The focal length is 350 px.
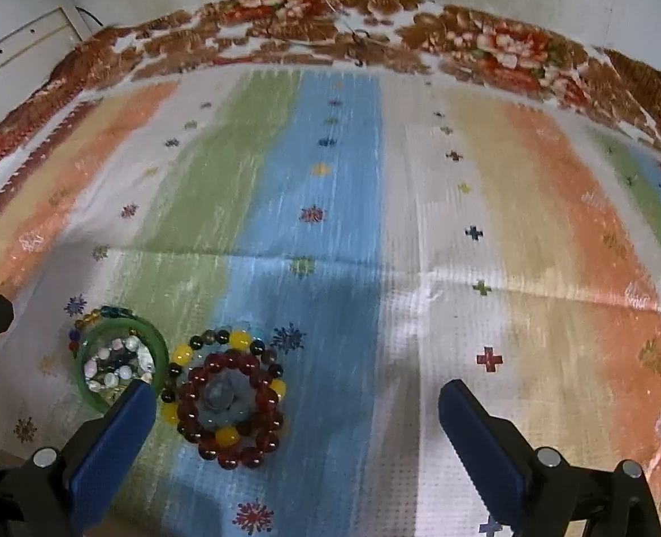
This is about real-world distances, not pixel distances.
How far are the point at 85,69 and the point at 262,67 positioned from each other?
57.2 cm

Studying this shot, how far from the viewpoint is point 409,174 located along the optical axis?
33.3 centimetres

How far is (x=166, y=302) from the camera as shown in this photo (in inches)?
9.56

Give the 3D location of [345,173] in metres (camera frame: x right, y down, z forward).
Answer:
(0.016, -0.093, 0.332)

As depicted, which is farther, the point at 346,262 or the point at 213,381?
the point at 346,262

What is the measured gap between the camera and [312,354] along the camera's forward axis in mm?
219

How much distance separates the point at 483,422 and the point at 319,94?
47.3 cm

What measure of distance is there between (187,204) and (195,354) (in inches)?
6.30

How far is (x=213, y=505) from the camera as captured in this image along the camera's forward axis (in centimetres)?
15.6

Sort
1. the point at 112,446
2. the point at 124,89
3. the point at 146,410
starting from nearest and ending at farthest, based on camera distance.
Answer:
the point at 112,446 < the point at 146,410 < the point at 124,89

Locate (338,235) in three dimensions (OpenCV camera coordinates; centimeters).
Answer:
(0.7, -2.7, 28.1)

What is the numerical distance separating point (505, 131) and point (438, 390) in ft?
1.253

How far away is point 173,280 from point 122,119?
1.236ft

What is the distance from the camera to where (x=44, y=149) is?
16.76 inches

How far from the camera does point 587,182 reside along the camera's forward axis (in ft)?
1.169

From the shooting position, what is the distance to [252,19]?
2.313ft

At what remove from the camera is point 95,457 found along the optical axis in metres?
0.059

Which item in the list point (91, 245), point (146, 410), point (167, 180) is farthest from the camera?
point (167, 180)

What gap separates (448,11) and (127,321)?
90.0 centimetres

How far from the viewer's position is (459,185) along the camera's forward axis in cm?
32.6

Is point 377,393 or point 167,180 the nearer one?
point 377,393

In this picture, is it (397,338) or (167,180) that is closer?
(397,338)

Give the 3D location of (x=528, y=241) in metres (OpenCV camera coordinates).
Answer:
(0.184, -0.027, 0.284)
